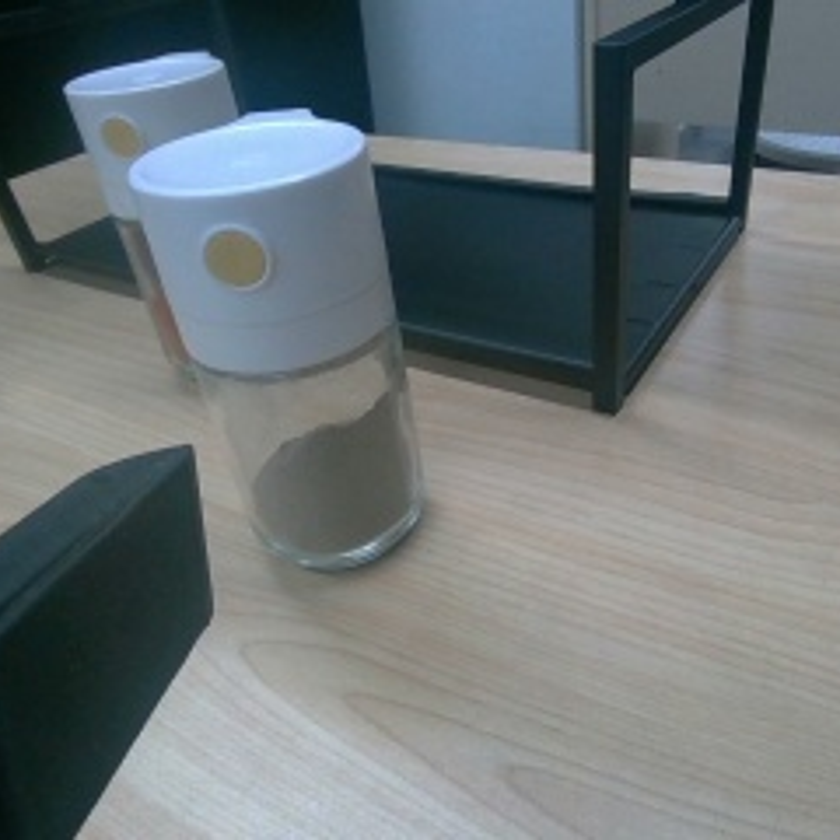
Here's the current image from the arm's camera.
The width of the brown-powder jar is six centimetres.
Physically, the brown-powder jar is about fourteen centimetres in length.
